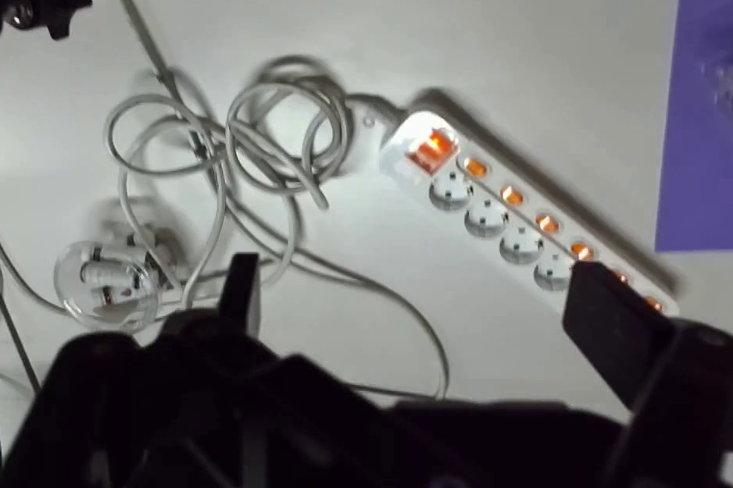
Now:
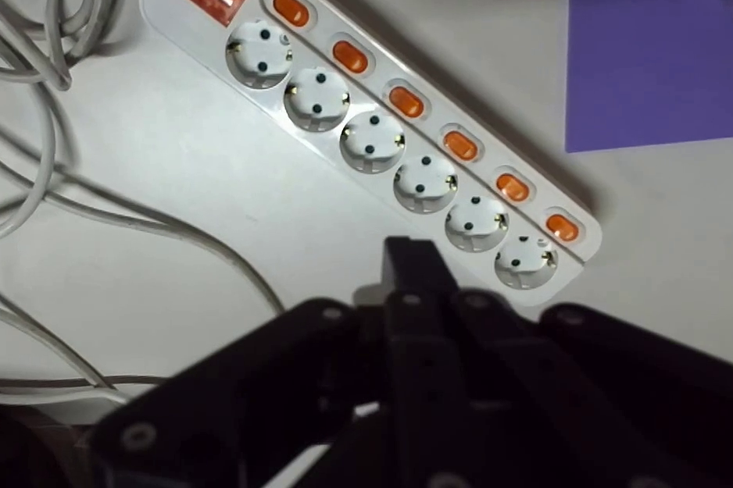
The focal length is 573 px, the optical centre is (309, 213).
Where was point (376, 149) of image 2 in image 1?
[520, 246]
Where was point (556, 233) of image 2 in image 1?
hidden
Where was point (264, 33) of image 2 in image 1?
[452, 176]
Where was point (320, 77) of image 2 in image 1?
[487, 202]
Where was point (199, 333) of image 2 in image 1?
[376, 357]
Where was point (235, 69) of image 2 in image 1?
[432, 198]
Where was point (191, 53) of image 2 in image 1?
[407, 190]
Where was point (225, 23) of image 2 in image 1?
[431, 173]
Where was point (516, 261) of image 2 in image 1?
hidden
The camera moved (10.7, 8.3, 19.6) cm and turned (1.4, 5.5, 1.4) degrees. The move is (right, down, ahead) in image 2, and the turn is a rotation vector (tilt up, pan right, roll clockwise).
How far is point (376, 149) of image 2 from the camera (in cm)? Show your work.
Match in image 1: (520, 246)
Lens distortion: small
Corrected for the turn = (520, 246) rotated by (-1.4, -5.5, -1.4) degrees = (461, 255)
Disparity in y = 255 − 149 = 106 px
Pixels from centre = 255 − 213 = 42 px
Depth = (focal length × move down − pixels from centre × move ahead) / disparity = (573 × 8.3 − 42 × 19.6) / 106 = (4755.9 − 823.2) / 106 = 3932.7 / 106 = 37.1 cm
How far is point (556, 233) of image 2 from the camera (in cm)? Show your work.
Match in image 1: hidden, so can't triangulate
Depth by eye ≈ 36.4 cm
